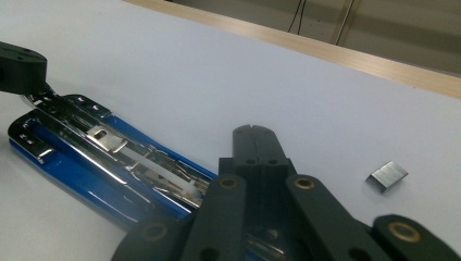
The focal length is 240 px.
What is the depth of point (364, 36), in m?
1.214
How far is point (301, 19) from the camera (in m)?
1.274
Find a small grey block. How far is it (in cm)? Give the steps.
Position in the image: (390, 173)
Edge pixels: (381, 168), (393, 184)
Size in pixels = sqrt((393 - 381)^2 + (184 - 168)^2) = 20 px
Real size ≈ 1.2 cm
Depth = focal length * real size / size in pixels = 240 * 1.2 / 20 = 14.4 cm
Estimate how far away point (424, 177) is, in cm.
16.4
